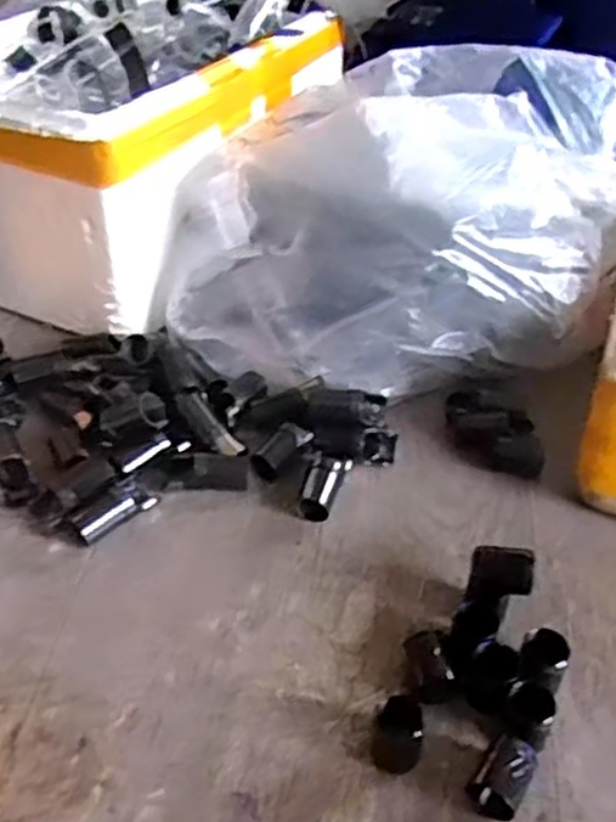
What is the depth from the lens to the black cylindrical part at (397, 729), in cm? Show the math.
Edge pixels: (401, 694), (394, 774)
Real span across the view ≈ 3.6 cm
Span in pixels = sqrt((401 - 394)^2 + (774 - 694)^2) = 80 px
Focal length ≈ 850 px
Depth = focal length * real span / span in pixels = 850 * 3.6 / 80 = 38.2 cm
